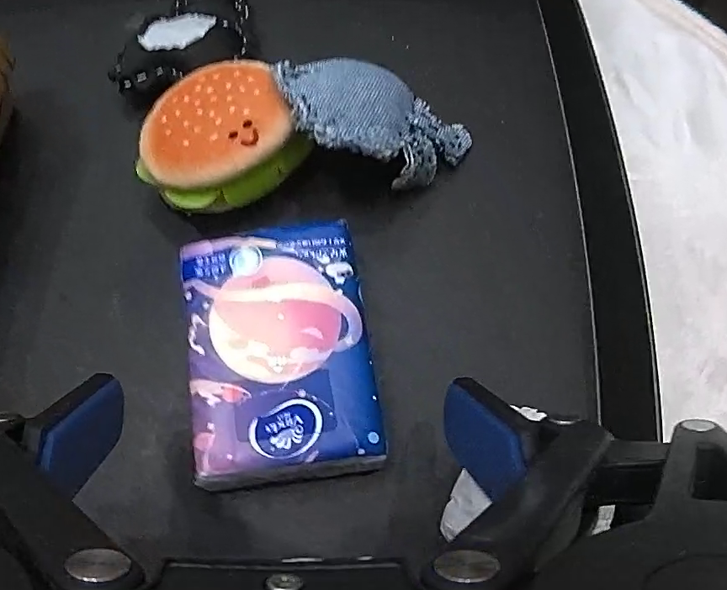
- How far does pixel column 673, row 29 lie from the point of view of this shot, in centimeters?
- 24.5 cm, roughly.
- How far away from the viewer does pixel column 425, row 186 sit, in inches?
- The camera is 8.5 in from pixel column 425, row 186.
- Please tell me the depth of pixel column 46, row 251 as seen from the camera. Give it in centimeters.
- The camera is 20.3 cm from pixel column 46, row 251.
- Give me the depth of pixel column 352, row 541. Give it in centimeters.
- Approximately 16.7 cm.
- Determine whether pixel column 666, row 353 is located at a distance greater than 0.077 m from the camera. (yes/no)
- yes
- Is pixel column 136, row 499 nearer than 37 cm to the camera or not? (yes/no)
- yes
